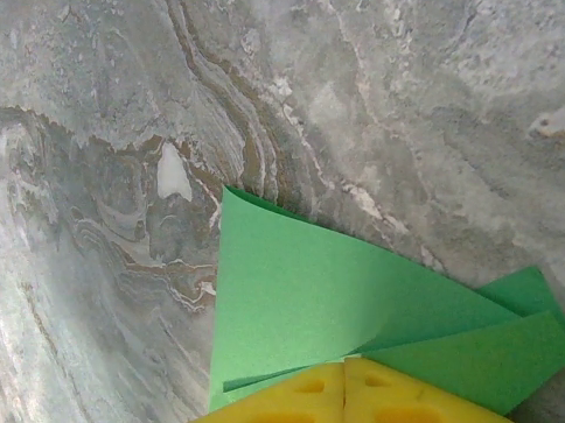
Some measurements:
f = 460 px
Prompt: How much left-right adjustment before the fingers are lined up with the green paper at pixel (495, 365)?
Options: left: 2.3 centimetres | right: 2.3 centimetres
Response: right: 2.3 centimetres

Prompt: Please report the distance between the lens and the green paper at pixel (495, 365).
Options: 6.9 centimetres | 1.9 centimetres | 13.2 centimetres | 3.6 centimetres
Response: 6.9 centimetres

